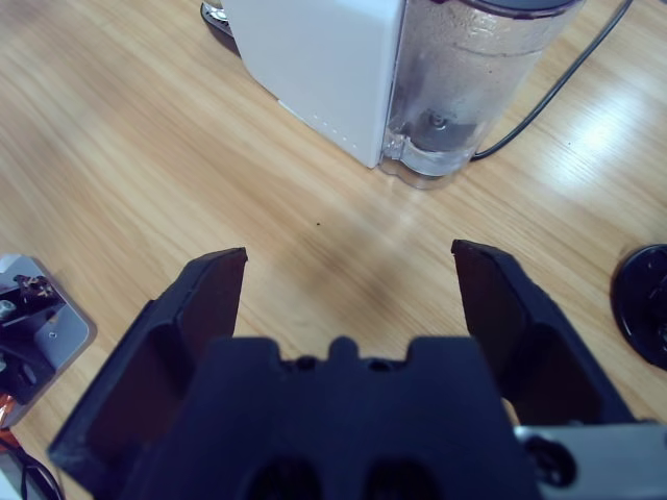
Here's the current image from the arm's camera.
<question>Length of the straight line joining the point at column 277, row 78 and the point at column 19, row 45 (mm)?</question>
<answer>361</answer>
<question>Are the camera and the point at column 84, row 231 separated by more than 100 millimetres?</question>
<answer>Yes.</answer>
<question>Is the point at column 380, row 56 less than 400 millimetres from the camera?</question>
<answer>Yes.</answer>
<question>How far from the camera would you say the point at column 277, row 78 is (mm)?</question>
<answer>284</answer>
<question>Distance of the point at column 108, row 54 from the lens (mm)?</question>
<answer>343</answer>
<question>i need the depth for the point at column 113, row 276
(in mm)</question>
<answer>277</answer>
